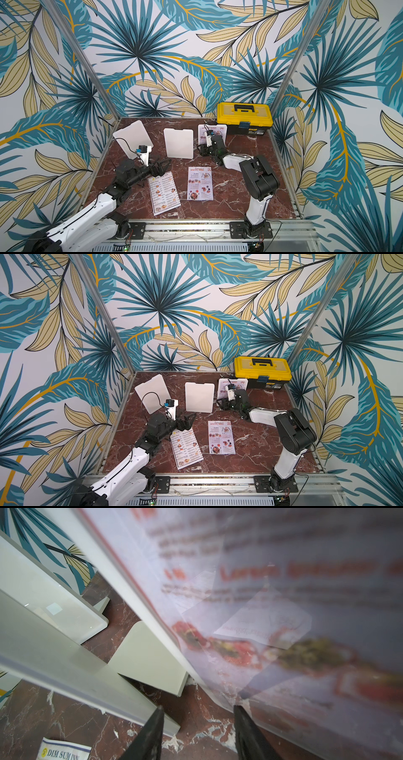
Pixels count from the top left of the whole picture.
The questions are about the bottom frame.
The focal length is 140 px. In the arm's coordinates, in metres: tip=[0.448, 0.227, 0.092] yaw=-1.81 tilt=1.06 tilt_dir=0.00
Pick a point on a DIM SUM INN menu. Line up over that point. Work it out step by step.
DIM SUM INN menu: at (65, 751)
Where the gripper would land: (226, 718)
Error right in the image ≈ -0.279 m
Error up in the image ≈ -0.043 m
Image right, in the arm's axes = (cos(yaw), sin(yaw)) = (cos(-1.81), sin(-1.81)) = (-0.237, -0.972)
Image up, in the arm's axes = (-sin(yaw), cos(yaw)) = (0.972, -0.237)
Move = error right * image right + error up * image up = -0.279 * (-0.237, -0.972) + (-0.043) * (0.972, -0.237) = (0.024, 0.281) m
Target = tip + move = (0.448, 0.227) + (0.024, 0.281) = (0.472, 0.508) m
Length of the move = sqrt(0.024^2 + 0.281^2) = 0.282 m
Already lined up (within 0.02 m)? 0.282 >= 0.02, so no
